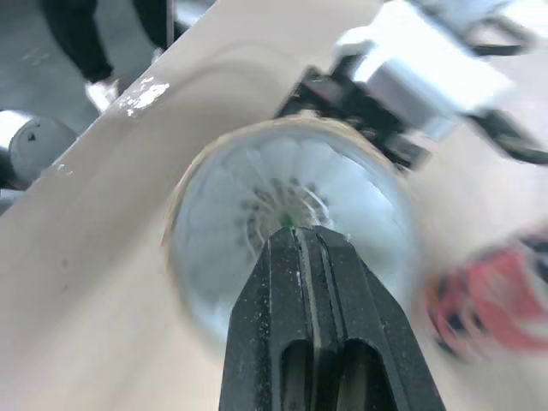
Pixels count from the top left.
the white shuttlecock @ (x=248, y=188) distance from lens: 120 mm
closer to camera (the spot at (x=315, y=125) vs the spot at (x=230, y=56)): The spot at (x=315, y=125)
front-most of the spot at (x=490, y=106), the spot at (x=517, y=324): The spot at (x=490, y=106)
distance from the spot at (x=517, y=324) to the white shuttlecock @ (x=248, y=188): 165 mm
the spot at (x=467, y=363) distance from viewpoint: 238 mm
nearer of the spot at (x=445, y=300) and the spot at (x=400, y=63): The spot at (x=400, y=63)
